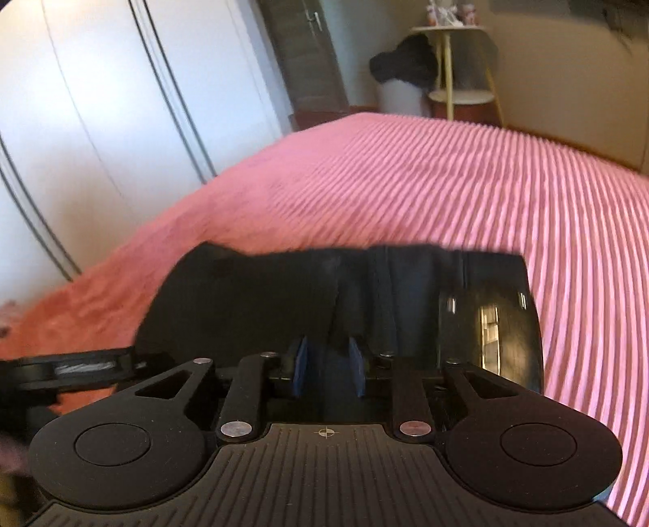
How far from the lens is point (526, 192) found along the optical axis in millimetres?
317

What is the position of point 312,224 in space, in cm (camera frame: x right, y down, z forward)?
(-1.6, -5.5, 37.9)

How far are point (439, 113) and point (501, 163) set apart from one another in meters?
1.432

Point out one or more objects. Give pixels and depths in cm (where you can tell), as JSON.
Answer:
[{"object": "dark garment", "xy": [406, 65], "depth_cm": 149.6}, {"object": "round side table", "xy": [454, 61]}]

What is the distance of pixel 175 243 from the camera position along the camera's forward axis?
0.448m

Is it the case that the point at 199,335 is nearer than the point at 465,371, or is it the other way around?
the point at 465,371

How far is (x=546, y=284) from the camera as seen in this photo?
0.737 ft

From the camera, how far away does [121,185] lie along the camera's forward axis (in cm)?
105.2

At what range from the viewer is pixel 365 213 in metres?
0.365

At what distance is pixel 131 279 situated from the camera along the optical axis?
1.338 ft

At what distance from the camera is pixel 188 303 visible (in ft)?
0.912

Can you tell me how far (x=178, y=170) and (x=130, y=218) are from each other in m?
0.313

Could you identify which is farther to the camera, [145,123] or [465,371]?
[145,123]

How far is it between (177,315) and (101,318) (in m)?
0.208

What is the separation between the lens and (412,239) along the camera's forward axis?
0.309m

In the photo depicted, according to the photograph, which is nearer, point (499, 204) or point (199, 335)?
point (199, 335)

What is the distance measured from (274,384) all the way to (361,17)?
8.414 feet

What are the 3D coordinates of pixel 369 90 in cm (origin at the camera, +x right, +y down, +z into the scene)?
(36.8, -149.3, 219.8)
